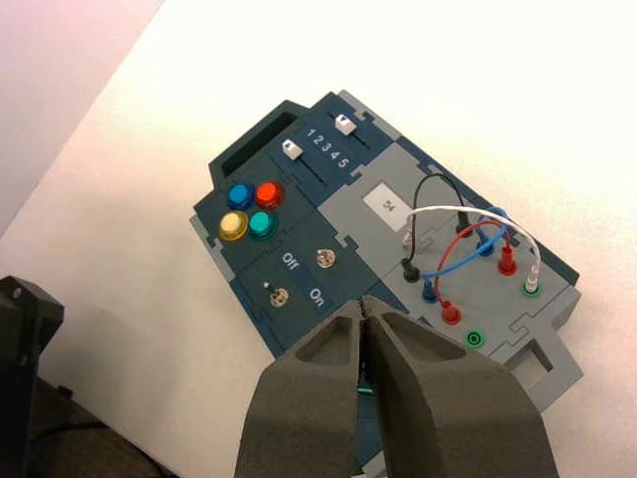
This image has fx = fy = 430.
Q1. Distance between point (600, 342) and the small display located at (390, 204) please
Give it in centimeters. A rough figure will do. Number only.
A1. 21

Q2. what is distance of the small display located at (390, 204) to the camera
Give it in centimeters. A rough figure will do. Number only.
A2. 37

Q3. Which has the lower depth value, point (190, 369) or point (623, 438)?
A3. point (623, 438)

Q4. depth from camera for point (600, 342)
Give it in centimeters. A rough figure will do. Number only.
A4. 34

Q5. Does the camera see point (606, 454) from a shorter distance than point (445, 129)?
A5. Yes.

Q6. For this image, determine the depth of point (580, 191). Give it in centimeters. A rough figure will do. Number only.
A6. 40

